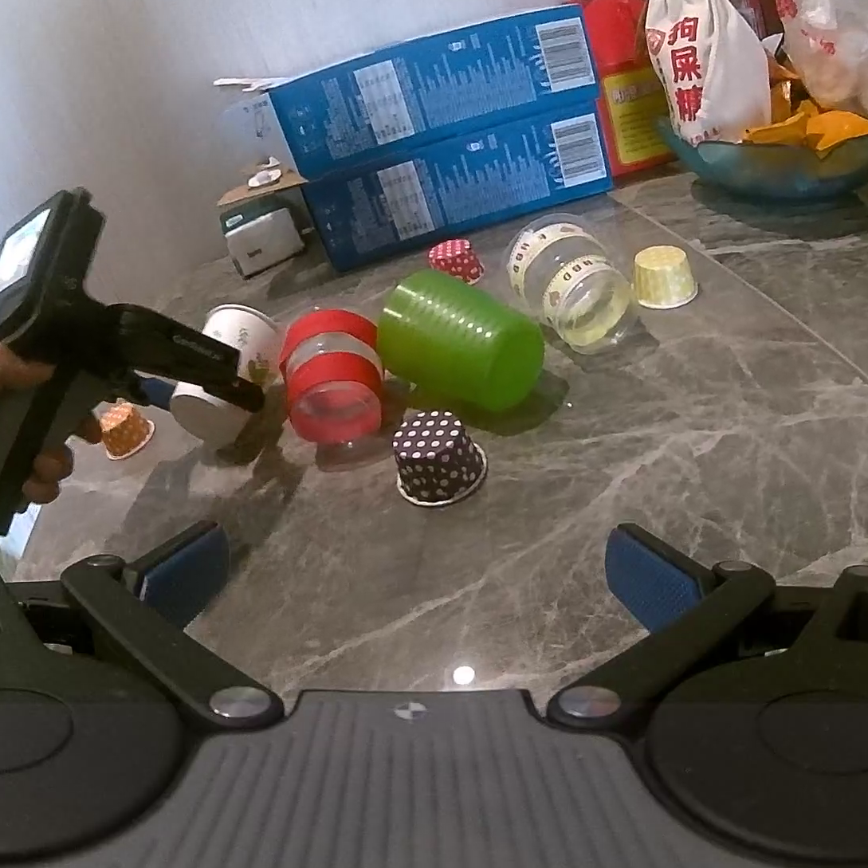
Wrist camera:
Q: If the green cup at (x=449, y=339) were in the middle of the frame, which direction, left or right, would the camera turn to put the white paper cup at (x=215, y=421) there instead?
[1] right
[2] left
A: [2]
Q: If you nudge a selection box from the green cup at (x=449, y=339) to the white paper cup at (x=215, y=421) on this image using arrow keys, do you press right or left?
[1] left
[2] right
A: [1]
